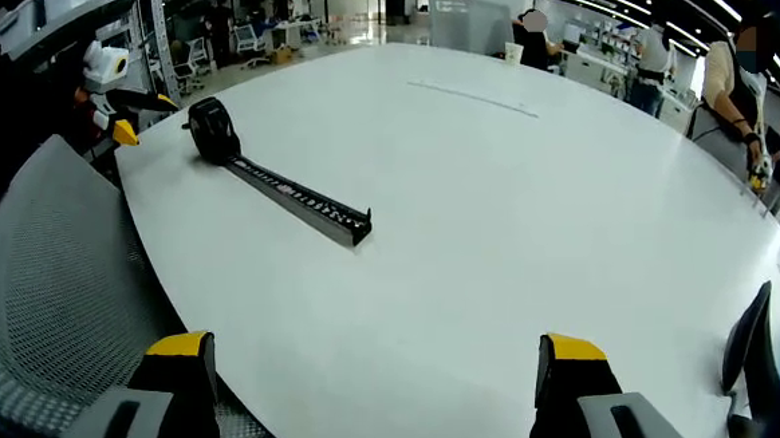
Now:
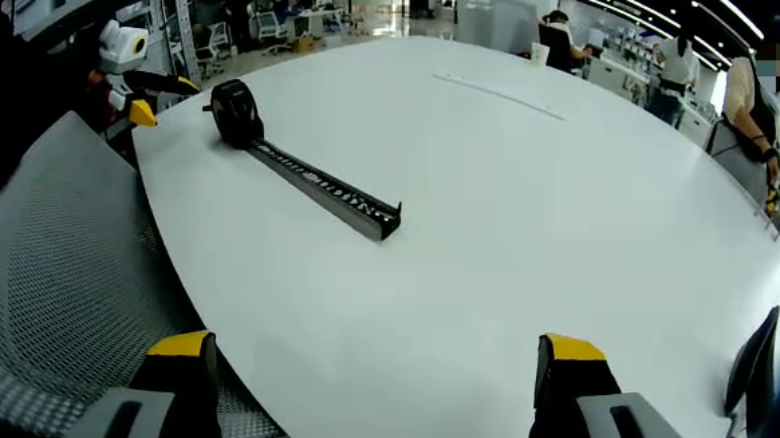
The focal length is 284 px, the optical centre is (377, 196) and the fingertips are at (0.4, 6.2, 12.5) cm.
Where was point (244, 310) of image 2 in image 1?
[228, 319]
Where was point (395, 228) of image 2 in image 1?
[366, 234]
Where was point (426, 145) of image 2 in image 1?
[399, 152]
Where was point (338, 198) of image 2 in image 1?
[311, 208]
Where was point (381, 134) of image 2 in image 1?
[354, 144]
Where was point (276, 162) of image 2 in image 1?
[253, 176]
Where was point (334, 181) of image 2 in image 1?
[307, 192]
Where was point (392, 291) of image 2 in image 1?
[367, 295]
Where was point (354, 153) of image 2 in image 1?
[327, 164]
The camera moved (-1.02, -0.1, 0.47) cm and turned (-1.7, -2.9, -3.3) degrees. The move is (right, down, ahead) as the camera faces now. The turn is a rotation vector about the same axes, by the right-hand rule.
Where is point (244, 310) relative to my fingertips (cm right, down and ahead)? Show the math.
Match in image 1: (228, 319)
Lens distortion: too large to triangulate
Estimated depth ~ 17.2 cm
Right of the camera ~ -9.3 cm
Down from the camera ~ 7.9 cm
Offset = (right, down, depth) - fingertips = (-9.3, 7.9, 17.2) - (0.4, 6.2, 12.5) = (-9.7, 1.7, 4.7) cm
If I closed now, would that point be between the fingertips? no
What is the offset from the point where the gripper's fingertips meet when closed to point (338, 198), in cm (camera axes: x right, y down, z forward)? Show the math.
Match in image 1: (311, 208)
Lens distortion: too large to triangulate
Estimated depth ~ 24.4 cm
Right of the camera = (x - centre x) * depth / focal length = (338 - 377) * 24.4 / 284 = -3.4 cm
Down from the camera = (y - centre y) * depth / focal length = (198 - 196) * 24.4 / 284 = 0.2 cm
Offset = (right, down, depth) - fingertips = (-3.4, 0.2, 24.4) - (0.4, 6.2, 12.5) = (-3.8, -6.0, 11.9) cm
If I closed now, would that point be between the fingertips? no
